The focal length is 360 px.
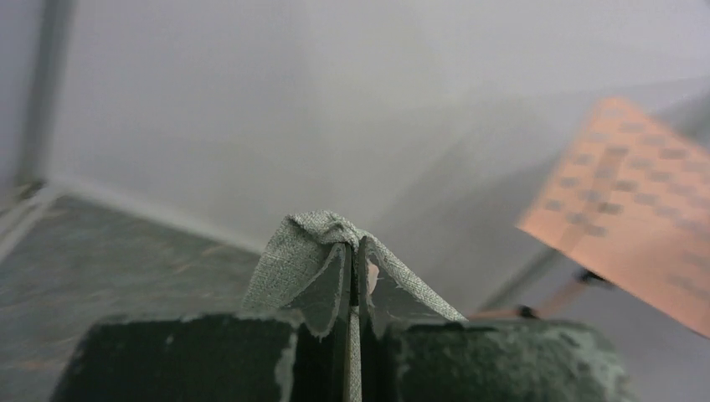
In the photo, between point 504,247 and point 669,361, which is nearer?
point 669,361

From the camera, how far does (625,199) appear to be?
0.581 m

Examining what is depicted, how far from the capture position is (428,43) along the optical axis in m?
0.662

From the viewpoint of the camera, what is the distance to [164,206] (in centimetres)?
77.3

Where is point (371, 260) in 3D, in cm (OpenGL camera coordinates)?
(0.3, -1.9, -11.7)

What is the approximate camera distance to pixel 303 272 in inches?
6.20

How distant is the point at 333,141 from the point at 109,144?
16.89 inches

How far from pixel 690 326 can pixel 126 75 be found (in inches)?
40.47

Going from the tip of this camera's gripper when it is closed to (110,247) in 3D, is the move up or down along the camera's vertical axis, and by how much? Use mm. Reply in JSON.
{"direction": "down", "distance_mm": 64}

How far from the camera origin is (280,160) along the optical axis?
755 mm

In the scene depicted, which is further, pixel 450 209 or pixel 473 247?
pixel 473 247

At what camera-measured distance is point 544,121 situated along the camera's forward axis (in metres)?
0.786

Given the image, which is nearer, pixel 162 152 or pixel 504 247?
pixel 162 152

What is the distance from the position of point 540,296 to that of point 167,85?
104.9cm

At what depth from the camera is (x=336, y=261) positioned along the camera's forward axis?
0.116 metres

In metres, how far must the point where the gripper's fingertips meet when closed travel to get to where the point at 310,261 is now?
0.026

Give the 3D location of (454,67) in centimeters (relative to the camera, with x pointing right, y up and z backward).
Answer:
(18.0, 25.9, -69.4)

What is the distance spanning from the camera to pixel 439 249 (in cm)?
97.5

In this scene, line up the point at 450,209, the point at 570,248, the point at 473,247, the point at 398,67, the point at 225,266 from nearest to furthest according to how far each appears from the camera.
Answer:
the point at 570,248 < the point at 398,67 < the point at 225,266 < the point at 450,209 < the point at 473,247

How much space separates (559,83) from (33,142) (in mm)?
1011

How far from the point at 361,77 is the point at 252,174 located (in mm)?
301

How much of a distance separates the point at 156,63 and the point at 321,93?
0.943 ft

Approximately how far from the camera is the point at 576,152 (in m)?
0.575

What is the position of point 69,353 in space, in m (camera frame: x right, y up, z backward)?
(-0.405, -0.211, -0.497)

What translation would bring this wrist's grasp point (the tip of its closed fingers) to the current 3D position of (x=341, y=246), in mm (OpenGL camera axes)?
(-5, 2, 16)

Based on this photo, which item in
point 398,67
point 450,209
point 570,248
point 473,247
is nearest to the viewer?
point 570,248

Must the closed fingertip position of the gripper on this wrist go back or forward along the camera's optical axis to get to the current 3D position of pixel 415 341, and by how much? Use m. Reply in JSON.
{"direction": "back", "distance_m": 0.117}
